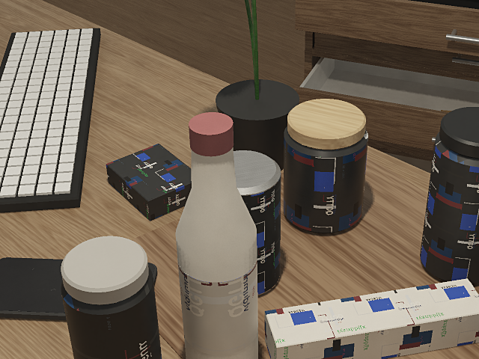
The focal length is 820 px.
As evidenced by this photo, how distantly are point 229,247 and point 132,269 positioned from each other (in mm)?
70

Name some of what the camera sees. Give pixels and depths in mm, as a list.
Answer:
- box [151,181]: 863 mm
- jar [325,165]: 772 mm

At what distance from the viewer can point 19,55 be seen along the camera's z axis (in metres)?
1.140

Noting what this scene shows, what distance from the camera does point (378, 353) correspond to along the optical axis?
0.679 m

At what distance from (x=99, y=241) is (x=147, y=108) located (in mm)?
472

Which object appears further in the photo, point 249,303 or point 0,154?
point 0,154

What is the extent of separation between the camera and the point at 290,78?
247.6 centimetres

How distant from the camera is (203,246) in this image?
0.583 m

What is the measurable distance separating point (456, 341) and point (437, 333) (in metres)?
0.023

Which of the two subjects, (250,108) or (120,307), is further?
(250,108)

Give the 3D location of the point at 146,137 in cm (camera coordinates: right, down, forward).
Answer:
(-11.2, -5.1, 98.7)

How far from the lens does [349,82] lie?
194.0 cm

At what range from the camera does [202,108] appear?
1.042 m

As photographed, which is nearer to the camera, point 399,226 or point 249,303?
point 249,303

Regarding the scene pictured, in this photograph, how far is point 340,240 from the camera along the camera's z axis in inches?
32.11

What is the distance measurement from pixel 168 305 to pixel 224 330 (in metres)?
0.130

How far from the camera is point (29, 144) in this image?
947 mm

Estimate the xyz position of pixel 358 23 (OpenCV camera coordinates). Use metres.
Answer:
(0.234, -0.305, 1.613)
